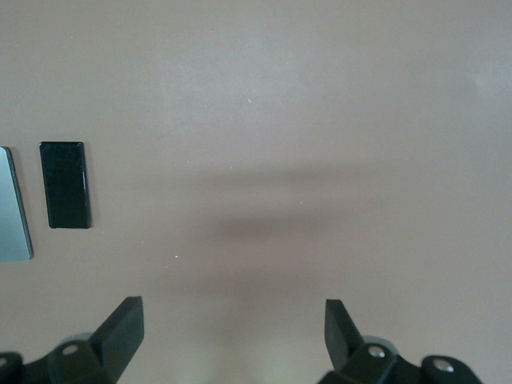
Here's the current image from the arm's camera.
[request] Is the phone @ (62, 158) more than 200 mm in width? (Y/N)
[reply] N
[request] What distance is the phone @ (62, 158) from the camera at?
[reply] Somewhere near 21.3 in.
